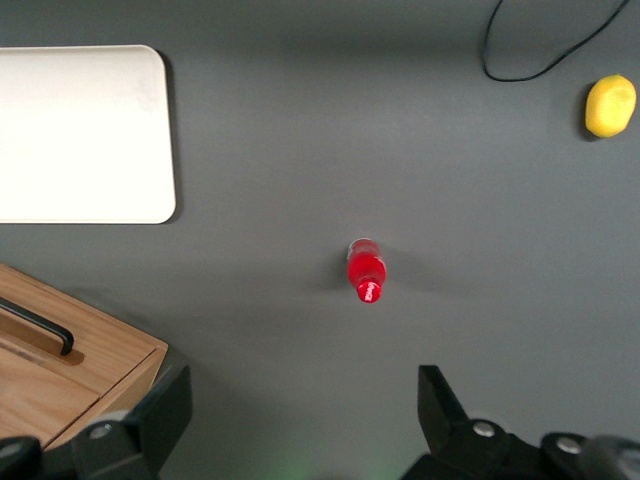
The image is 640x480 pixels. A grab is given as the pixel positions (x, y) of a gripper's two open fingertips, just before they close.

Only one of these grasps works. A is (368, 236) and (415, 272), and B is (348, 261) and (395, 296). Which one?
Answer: B

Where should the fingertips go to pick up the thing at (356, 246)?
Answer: [[345, 283], [388, 275]]

